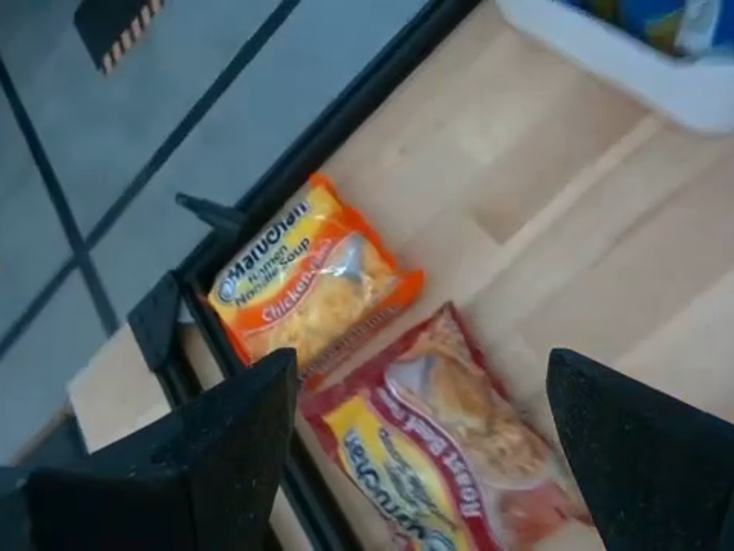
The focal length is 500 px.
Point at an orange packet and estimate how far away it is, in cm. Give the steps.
Position in the image: (314, 283)
Edges: (241, 361), (372, 228)
Apparent size = sqrt((372 - 241)^2 + (361 - 228)^2) = 187 px
Physical size ≈ 12.2 cm
Distance = focal length * physical size / apparent size = 500 * 12.2 / 187 = 32.6 cm
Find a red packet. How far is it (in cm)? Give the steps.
Position in the image: (439, 421)
Edges: (373, 507), (514, 410)
Apparent size = sqrt((514 - 373)^2 + (507 - 410)^2) = 171 px
Physical size ≈ 9.5 cm
Distance = focal length * physical size / apparent size = 500 * 9.5 / 171 = 27.8 cm
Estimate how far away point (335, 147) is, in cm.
36.7
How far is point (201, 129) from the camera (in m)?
1.422
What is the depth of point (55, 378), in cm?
145.5
